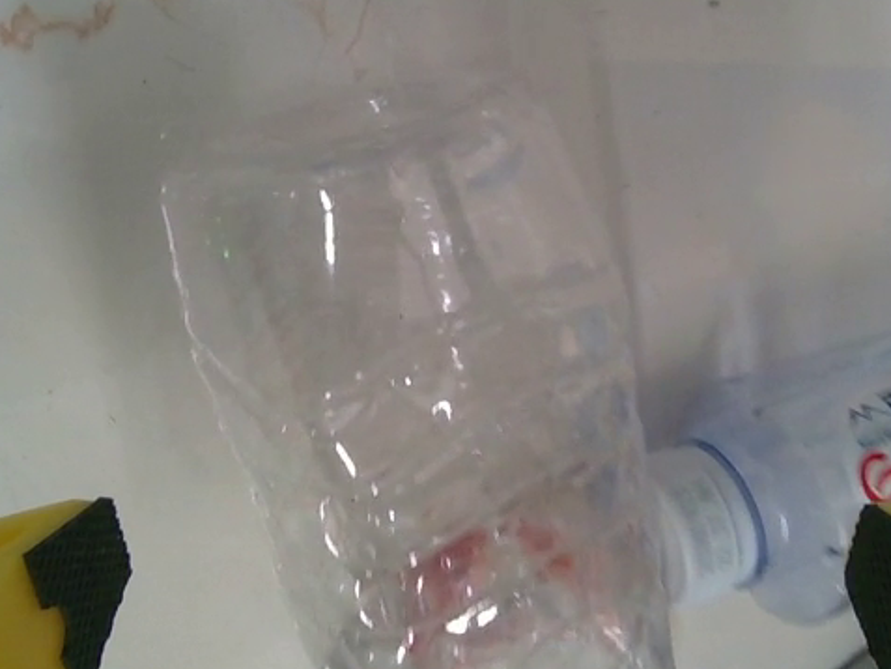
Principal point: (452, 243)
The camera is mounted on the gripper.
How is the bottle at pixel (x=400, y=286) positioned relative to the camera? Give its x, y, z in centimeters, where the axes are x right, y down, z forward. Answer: (-1.1, 0.9, 15.4)
